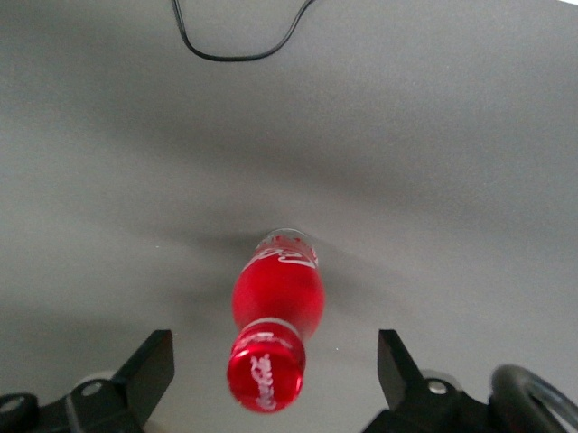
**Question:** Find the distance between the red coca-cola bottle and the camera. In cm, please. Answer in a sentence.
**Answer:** The scene depth at the red coca-cola bottle is 15.9 cm.

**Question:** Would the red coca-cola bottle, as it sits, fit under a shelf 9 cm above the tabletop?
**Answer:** No

